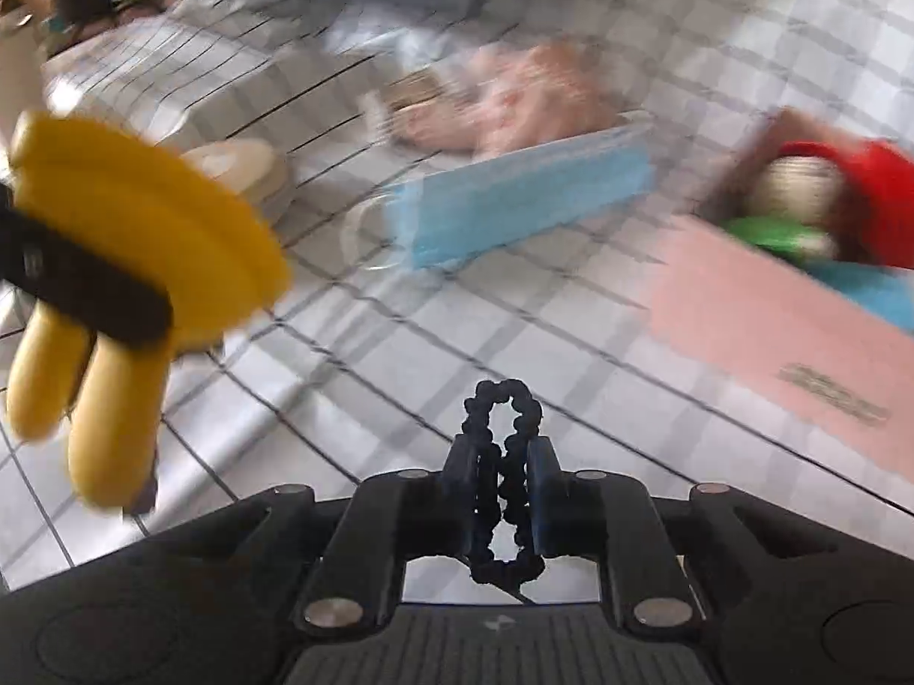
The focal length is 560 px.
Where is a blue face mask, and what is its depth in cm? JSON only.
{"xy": [451, 215], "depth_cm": 29.5}
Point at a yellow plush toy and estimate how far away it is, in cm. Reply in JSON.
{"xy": [117, 195], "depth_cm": 10.4}
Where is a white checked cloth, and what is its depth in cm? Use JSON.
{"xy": [713, 22], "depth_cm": 34.8}
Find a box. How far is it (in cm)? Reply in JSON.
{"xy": [738, 309], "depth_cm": 22.2}
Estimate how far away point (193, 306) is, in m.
0.124
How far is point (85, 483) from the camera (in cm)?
10.6
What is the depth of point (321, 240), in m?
0.307
